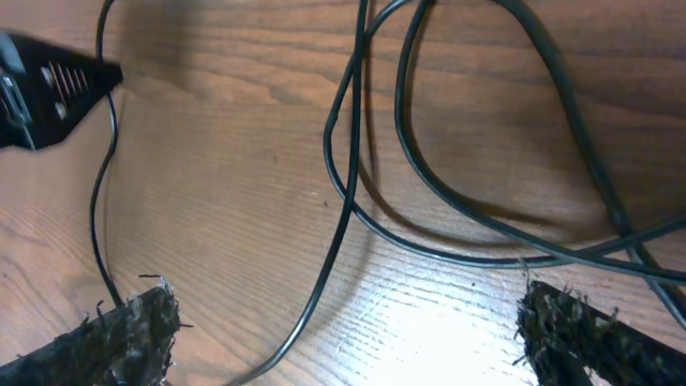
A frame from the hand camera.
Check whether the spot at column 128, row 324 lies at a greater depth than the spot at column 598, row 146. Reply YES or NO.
NO

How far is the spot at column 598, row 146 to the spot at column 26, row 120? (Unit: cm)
Looks like 30.1 cm.

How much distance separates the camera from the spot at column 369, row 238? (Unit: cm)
Looks like 19.3 cm.

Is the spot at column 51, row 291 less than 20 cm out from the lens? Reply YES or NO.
NO

